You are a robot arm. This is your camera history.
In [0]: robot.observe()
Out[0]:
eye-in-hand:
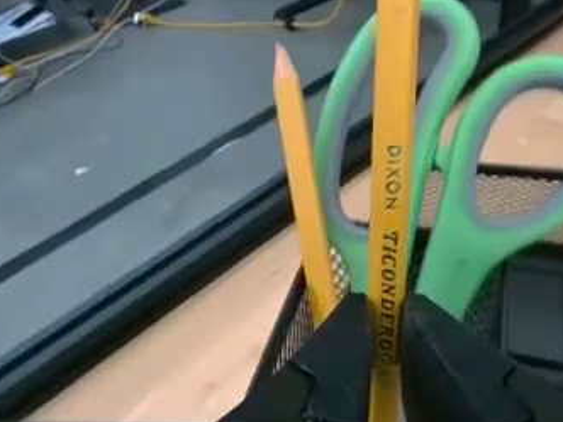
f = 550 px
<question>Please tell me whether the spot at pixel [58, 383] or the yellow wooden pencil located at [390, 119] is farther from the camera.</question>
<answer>the spot at pixel [58, 383]</answer>
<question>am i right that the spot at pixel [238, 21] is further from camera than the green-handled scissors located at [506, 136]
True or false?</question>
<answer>true</answer>
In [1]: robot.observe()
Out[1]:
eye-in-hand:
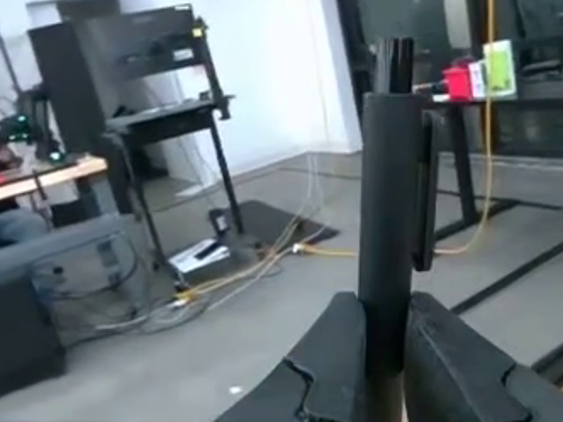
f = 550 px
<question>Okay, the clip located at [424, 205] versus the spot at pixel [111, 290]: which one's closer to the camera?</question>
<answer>the clip located at [424, 205]</answer>
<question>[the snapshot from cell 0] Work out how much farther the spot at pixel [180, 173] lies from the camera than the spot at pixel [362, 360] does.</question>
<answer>roughly 1891 millimetres</answer>
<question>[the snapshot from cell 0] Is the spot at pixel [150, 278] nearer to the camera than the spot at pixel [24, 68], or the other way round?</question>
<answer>the spot at pixel [150, 278]</answer>
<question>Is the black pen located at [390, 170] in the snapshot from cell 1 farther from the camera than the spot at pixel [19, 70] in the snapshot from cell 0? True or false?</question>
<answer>false</answer>
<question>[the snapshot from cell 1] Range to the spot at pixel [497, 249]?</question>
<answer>roughly 2668 millimetres</answer>
